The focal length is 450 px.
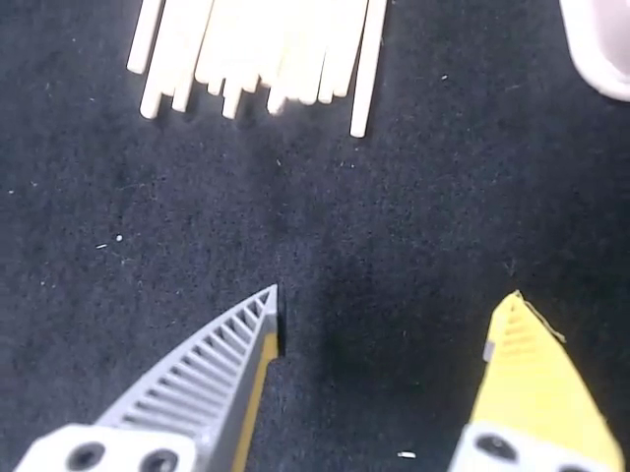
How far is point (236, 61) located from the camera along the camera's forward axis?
153 millimetres

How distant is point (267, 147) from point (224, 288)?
0.050 m

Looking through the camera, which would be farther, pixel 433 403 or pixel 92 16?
pixel 92 16

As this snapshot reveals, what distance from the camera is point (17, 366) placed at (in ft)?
0.531

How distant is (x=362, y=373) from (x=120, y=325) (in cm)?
8.4

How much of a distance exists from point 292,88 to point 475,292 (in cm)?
8.6

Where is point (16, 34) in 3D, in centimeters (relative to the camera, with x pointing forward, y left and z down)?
(18.1, 11.7, -7.9)

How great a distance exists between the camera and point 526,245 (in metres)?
0.131

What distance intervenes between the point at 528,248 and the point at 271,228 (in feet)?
0.257

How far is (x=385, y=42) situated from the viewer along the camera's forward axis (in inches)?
5.82

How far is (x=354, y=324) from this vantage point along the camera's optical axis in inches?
5.47

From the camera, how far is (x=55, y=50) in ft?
0.576

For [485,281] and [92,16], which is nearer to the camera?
[485,281]

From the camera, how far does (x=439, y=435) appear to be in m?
0.130

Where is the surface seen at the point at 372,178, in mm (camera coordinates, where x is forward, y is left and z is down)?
(143, -22, -17)

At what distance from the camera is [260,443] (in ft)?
0.461

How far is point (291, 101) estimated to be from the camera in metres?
0.152

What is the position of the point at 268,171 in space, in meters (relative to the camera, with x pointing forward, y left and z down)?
(0.151, 0.012, -0.020)

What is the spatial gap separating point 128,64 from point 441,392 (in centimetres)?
15.6

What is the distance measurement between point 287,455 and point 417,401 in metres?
0.043
